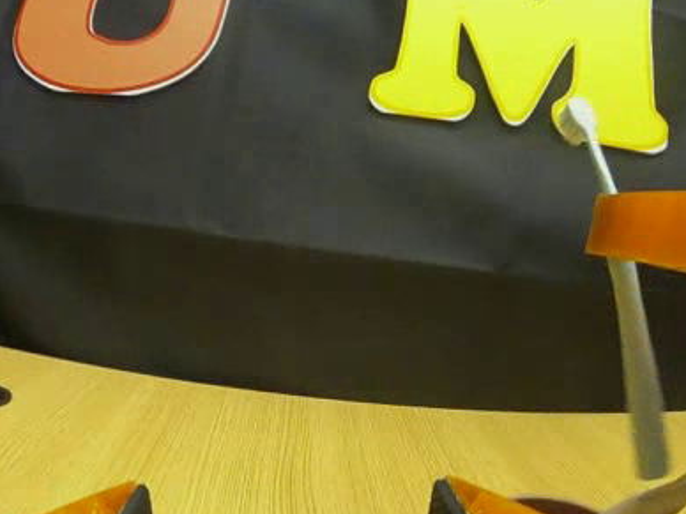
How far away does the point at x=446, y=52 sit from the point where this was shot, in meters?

Estimated at 0.56 m.

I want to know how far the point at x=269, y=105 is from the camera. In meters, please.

The depth is 0.56 m.

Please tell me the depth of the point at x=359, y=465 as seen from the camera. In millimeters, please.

It's about 429 mm away.

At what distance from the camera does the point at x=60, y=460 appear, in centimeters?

It's about 34 cm away.

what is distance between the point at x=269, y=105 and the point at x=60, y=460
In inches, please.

Around 17 in.

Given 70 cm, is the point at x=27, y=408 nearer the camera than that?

Yes.

